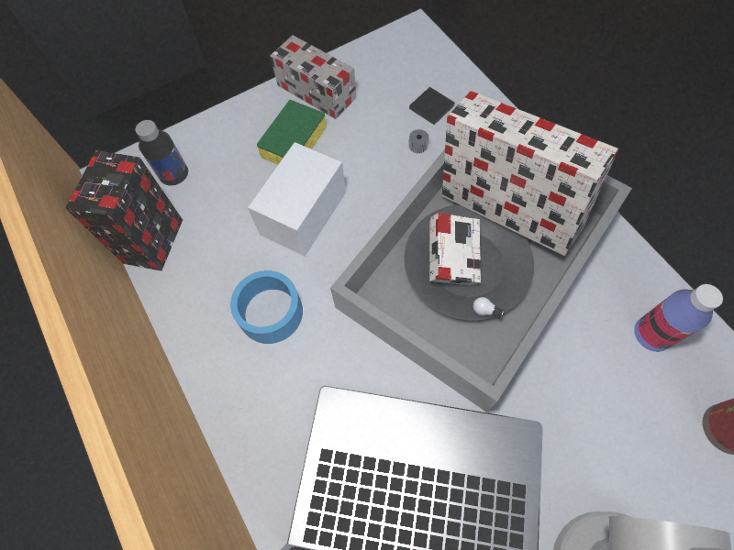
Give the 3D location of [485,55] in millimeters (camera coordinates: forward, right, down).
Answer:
(1882, 425, -785)

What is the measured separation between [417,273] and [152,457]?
439 millimetres

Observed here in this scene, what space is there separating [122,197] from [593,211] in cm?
69.1

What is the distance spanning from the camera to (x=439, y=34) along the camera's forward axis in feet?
3.307

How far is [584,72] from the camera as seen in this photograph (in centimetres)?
183.3

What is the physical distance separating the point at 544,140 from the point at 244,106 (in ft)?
1.787

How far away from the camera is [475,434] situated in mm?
689

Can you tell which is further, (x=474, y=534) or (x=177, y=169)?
(x=177, y=169)

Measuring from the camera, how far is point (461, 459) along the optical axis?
0.677 metres

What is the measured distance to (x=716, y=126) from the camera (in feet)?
5.644

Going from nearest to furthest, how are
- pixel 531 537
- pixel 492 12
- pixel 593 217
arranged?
1. pixel 531 537
2. pixel 593 217
3. pixel 492 12

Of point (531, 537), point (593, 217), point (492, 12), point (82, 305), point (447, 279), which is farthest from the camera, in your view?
point (492, 12)

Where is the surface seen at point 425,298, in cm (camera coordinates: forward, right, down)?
(76.2, 8.4, 3.4)

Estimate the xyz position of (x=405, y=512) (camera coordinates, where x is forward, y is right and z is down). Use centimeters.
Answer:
(65.2, 4.8, 29.5)

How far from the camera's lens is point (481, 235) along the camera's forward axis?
817 mm

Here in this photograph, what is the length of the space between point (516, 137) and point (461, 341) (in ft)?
0.945

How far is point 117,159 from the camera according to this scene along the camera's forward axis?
2.303 ft

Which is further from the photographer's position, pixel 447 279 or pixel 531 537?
pixel 447 279

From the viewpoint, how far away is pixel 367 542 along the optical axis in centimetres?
64.0

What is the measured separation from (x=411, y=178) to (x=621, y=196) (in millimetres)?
318

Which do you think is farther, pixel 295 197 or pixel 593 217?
pixel 593 217

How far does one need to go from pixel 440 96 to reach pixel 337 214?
0.965ft

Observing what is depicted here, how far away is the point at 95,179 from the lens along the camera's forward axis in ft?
2.264
